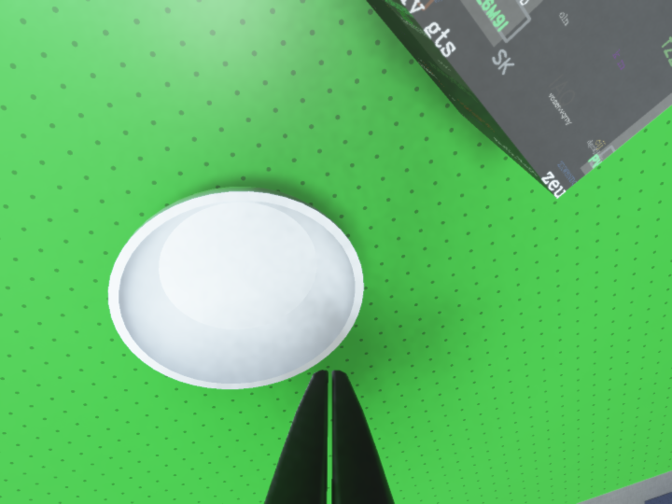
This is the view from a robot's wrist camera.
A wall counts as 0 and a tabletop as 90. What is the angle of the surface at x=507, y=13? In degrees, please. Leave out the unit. 90
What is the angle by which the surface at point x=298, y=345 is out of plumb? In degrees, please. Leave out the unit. 28
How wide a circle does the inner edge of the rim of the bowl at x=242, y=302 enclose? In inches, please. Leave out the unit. 4
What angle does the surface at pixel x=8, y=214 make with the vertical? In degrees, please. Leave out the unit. 90
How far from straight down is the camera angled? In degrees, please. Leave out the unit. 36
